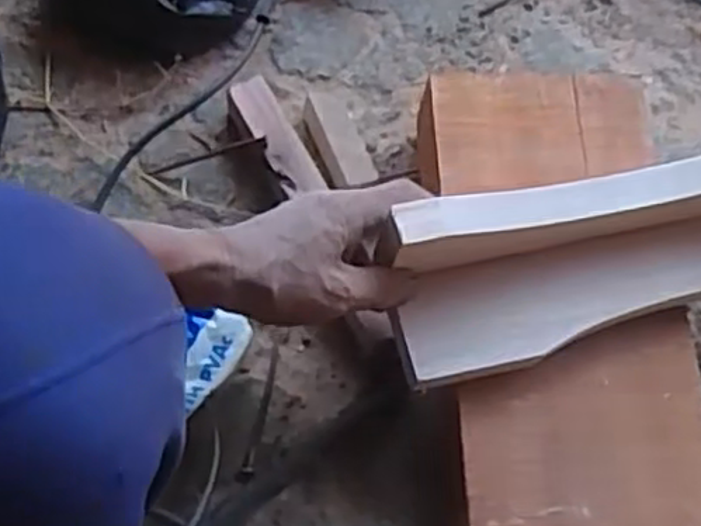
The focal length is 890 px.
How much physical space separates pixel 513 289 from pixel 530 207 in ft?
0.180

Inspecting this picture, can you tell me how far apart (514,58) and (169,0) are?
0.283 m

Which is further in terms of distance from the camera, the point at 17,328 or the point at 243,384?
the point at 243,384

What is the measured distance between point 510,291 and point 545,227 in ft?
0.157

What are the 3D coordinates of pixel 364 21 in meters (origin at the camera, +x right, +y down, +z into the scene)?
(0.009, -0.199, 0.726)

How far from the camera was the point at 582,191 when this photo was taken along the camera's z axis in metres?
0.538

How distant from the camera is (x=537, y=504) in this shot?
1.741 feet

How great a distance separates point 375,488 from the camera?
58.0cm

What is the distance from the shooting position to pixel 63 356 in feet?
0.678

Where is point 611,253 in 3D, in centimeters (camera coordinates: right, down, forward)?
(15.9, -0.7, 56.8)

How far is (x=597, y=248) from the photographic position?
0.569 meters

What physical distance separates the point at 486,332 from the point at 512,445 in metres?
0.068

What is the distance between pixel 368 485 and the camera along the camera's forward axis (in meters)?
0.581

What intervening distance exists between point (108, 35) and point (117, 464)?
522mm

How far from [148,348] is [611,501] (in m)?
0.384

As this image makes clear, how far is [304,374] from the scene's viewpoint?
61.8cm

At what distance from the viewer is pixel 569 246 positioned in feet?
1.866

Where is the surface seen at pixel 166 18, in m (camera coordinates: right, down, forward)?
(-0.141, -0.185, 0.654)

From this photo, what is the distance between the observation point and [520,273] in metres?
0.555
